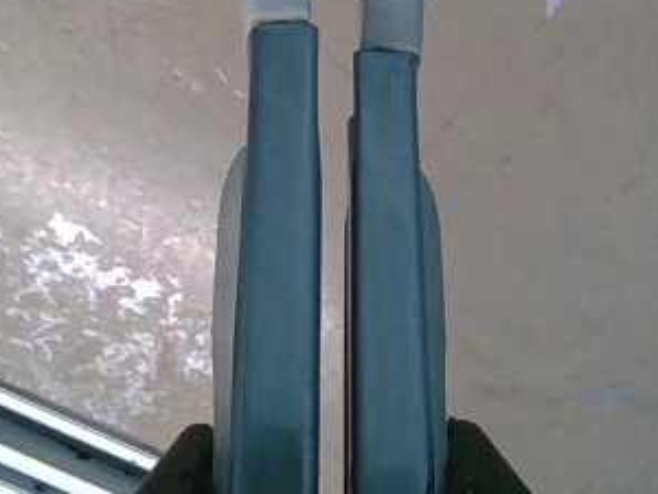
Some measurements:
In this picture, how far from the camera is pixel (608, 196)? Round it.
Roughly 32 centimetres from the viewpoint.

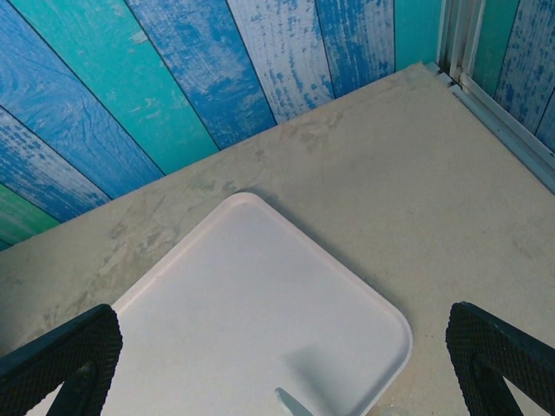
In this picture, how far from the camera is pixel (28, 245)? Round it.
Roughly 52 centimetres from the viewpoint.

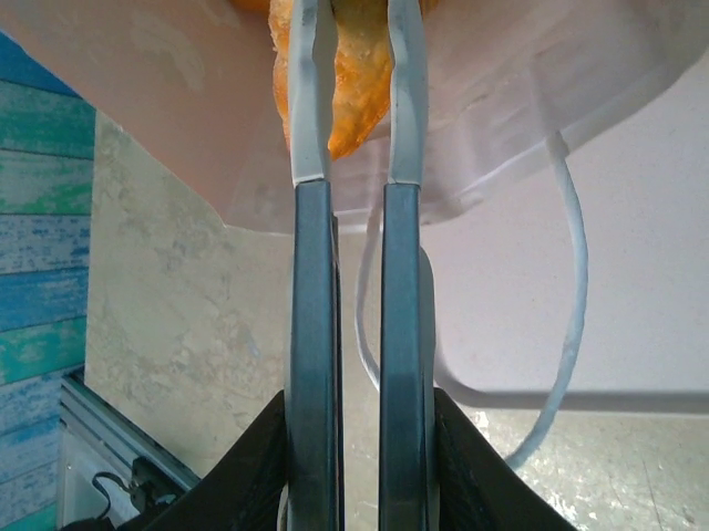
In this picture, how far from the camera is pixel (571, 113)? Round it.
Roughly 25 centimetres from the viewpoint.

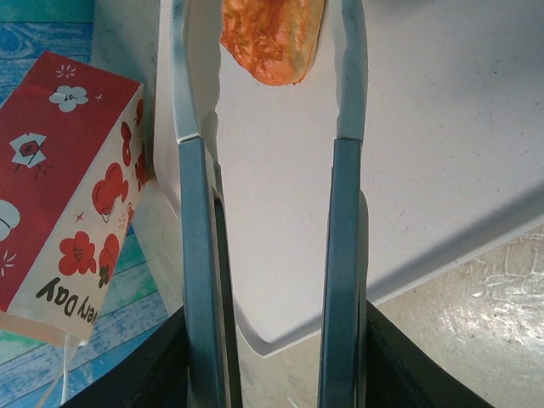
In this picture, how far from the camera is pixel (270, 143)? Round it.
Roughly 23 centimetres from the viewpoint.

